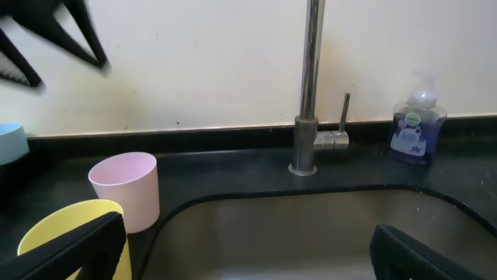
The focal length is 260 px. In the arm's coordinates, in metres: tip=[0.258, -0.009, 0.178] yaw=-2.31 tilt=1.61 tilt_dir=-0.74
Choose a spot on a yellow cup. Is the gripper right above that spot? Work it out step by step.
Yellow cup: pixel (64, 219)
Going straight down, the gripper lands: below the image
Offset right in the image ≈ -0.182 m
Offset up in the image ≈ 0.108 m
Image right, in the arm's axes = (cos(yaw), sin(yaw)) = (cos(-2.31), sin(-2.31)) = (-0.674, -0.739)
Image up, in the arm's axes = (-sin(yaw), cos(yaw)) = (0.739, -0.674)
Move = offset right · image right + offset up · image up = -0.182 · (-0.674, -0.739) + 0.108 · (0.739, -0.674) = (0.202, 0.062) m
Target = tip + move = (0.258, -0.009) + (0.202, 0.062) = (0.460, 0.053) m
Distance to move = √(0.202² + 0.062²) = 0.211 m
Lined up (within 0.02 m)? 0.211 ≥ 0.02, so no
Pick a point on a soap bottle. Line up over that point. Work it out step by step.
Soap bottle: pixel (417, 124)
Going straight down, the gripper lands: below the image
Offset right in the image ≈ 0.276 m
Offset up in the image ≈ 0.330 m
Image right, in the arm's axes = (cos(yaw), sin(yaw)) = (cos(-2.31), sin(-2.31)) = (-0.674, -0.739)
Image up, in the arm's axes = (-sin(yaw), cos(yaw)) = (0.739, -0.674)
Move = offset right · image right + offset up · image up = 0.276 · (-0.674, -0.739) + 0.330 · (0.739, -0.674) = (0.058, -0.426) m
Target = tip + move = (0.258, -0.009) + (0.058, -0.426) = (0.316, -0.435) m
Distance to move = √(0.058² + (-0.426)²) = 0.430 m
Lined up before moving (within 0.02 m)? 0.430 ≥ 0.02, so no
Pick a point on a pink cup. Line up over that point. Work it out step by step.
Pink cup: pixel (126, 187)
Going straight down, the gripper lands: below the image
Offset right in the image ≈ -0.141 m
Offset up in the image ≈ 0.155 m
Image right, in the arm's axes = (cos(yaw), sin(yaw)) = (cos(-2.31), sin(-2.31)) = (-0.674, -0.739)
Image up, in the arm's axes = (-sin(yaw), cos(yaw)) = (0.739, -0.674)
Move = offset right · image right + offset up · image up = -0.141 · (-0.674, -0.739) + 0.155 · (0.739, -0.674) = (0.210, 0.000) m
Target = tip + move = (0.258, -0.009) + (0.210, 0.000) = (0.468, -0.009) m
Distance to move = √(0.210² + 0.000²) = 0.210 m
Lined up before moving (within 0.02 m)? 0.210 ≥ 0.02, so no
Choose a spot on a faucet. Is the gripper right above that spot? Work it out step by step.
Faucet: pixel (311, 85)
Going straight down, the gripper lands: below the image
Offset right in the image ≈ 0.088 m
Offset up in the image ≈ 0.300 m
Image right, in the arm's axes = (cos(yaw), sin(yaw)) = (cos(-2.31), sin(-2.31)) = (-0.674, -0.739)
Image up, in the arm's axes = (-sin(yaw), cos(yaw)) = (0.739, -0.674)
Move = offset right · image right + offset up · image up = 0.088 · (-0.674, -0.739) + 0.300 · (0.739, -0.674) = (0.162, -0.267) m
Target = tip + move = (0.258, -0.009) + (0.162, -0.267) = (0.420, -0.276) m
Distance to move = √(0.162² + (-0.267)²) = 0.312 m
Lined up (within 0.02 m)? 0.312 ≥ 0.02, so no
